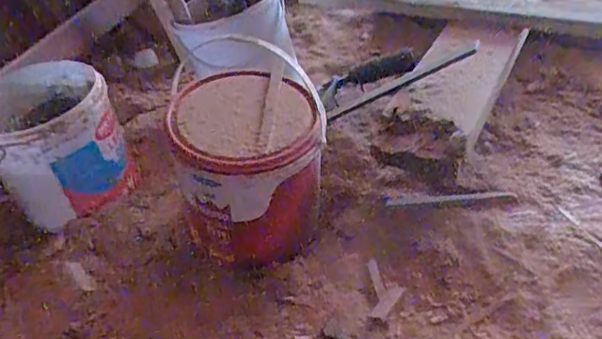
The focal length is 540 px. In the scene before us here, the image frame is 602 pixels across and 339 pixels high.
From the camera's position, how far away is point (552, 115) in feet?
2.848

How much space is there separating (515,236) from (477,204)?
0.215 feet

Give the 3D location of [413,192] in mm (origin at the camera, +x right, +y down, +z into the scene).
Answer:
(155, 32, 741)

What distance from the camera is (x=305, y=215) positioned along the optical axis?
0.658 m

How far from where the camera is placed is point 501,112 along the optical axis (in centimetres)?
86.2

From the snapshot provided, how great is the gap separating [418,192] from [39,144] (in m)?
0.492

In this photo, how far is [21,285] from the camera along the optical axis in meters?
0.703

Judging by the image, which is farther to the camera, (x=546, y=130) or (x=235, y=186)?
(x=546, y=130)

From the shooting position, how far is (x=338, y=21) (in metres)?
1.254

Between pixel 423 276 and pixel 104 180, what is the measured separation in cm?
44.9

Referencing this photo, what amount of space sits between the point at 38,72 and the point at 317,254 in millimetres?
478

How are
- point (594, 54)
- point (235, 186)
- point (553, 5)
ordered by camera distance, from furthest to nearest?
point (553, 5) → point (594, 54) → point (235, 186)

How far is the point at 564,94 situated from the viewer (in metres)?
0.900

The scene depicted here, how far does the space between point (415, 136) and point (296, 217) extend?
178 millimetres

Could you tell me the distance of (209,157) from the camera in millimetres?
554

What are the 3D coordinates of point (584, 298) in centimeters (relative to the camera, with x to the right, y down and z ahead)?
(31.8, 14.5, 60.3)

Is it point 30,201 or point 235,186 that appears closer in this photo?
point 235,186

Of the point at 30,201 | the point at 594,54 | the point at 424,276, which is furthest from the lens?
the point at 594,54

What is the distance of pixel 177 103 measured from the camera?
0.640 meters

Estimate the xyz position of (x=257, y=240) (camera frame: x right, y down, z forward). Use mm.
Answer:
(-53, 86, 648)

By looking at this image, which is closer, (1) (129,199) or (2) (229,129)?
(2) (229,129)

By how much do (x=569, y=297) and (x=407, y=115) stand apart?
28.0 cm

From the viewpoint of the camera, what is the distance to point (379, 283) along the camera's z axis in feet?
2.133
